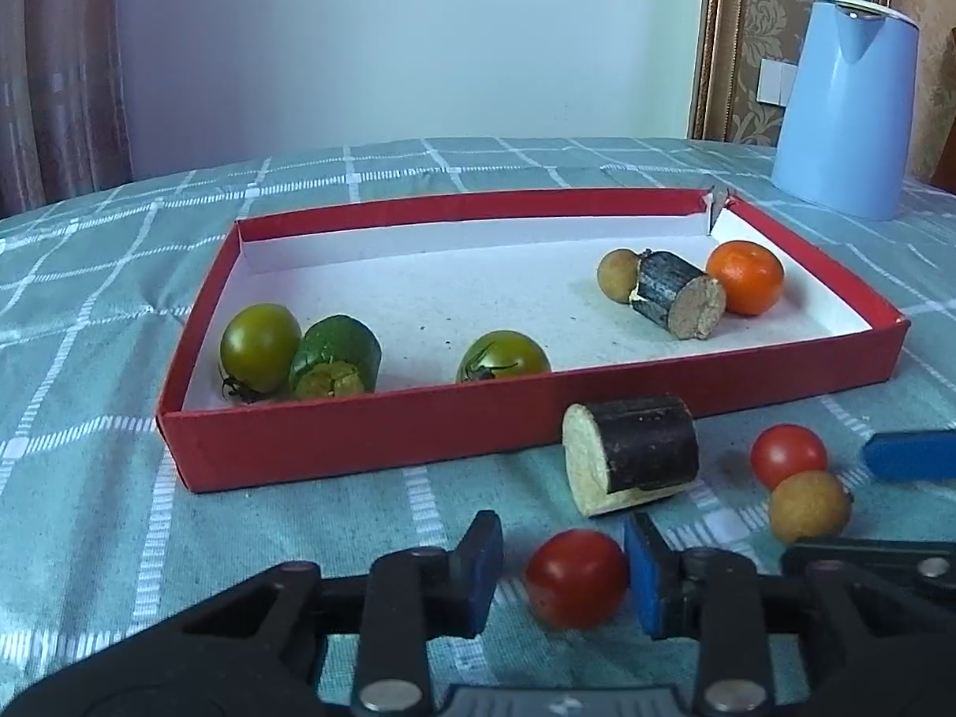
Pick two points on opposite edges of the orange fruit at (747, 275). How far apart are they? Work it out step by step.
True span ≈ 4.2 cm
Edge pixels: (729, 241), (766, 310)
Apparent span = √((766 − 729)² + (310 − 241)²) = 78 px
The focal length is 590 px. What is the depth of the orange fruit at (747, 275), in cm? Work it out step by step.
Distance from the camera = focal length × true span / apparent span = 590 × 4.2 / 78 = 31.8 cm
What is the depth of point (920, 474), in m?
0.183
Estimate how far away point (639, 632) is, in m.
0.141
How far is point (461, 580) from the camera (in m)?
0.100
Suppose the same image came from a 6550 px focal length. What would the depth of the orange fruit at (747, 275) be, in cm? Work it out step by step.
Distance from the camera = focal length × true span / apparent span = 6550 × 4.2 / 78 = 352.7 cm
